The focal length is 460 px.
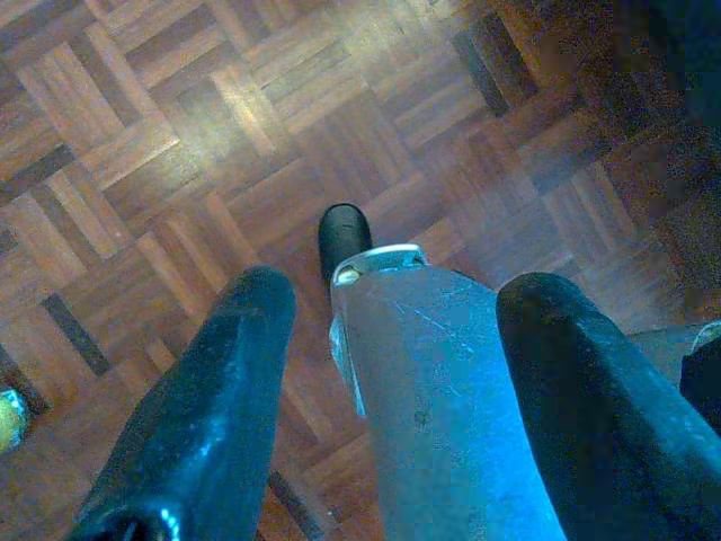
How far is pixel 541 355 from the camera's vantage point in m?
0.08

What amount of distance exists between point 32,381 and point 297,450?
387mm

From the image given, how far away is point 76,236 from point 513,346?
0.67 metres

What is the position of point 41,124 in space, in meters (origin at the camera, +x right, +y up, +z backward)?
(-0.427, 0.194, -0.596)

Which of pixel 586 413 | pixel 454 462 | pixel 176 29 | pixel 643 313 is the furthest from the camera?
pixel 643 313

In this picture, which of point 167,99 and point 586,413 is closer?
point 586,413

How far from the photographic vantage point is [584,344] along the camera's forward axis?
7.0 centimetres

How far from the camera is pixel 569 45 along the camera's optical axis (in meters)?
0.64

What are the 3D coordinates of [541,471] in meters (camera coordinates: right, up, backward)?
(0.032, -0.036, -0.081)

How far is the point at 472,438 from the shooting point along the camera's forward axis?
111 millimetres

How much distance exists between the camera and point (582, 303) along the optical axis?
0.08 metres

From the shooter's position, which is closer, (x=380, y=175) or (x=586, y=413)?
(x=586, y=413)

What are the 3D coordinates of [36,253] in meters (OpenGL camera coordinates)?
(-0.447, 0.024, -0.615)

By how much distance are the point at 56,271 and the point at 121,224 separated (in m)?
0.11

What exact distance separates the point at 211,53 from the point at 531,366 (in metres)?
0.65

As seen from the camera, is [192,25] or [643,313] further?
[643,313]

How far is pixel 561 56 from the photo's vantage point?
2.095ft

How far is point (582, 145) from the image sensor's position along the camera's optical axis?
25.73 inches

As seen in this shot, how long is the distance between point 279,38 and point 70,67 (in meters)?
0.28

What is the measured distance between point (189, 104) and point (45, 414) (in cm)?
48.1

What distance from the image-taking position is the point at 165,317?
25.06 inches

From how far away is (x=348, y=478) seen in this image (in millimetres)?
676

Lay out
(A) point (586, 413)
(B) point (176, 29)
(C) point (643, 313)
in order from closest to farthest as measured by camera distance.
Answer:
(A) point (586, 413), (B) point (176, 29), (C) point (643, 313)
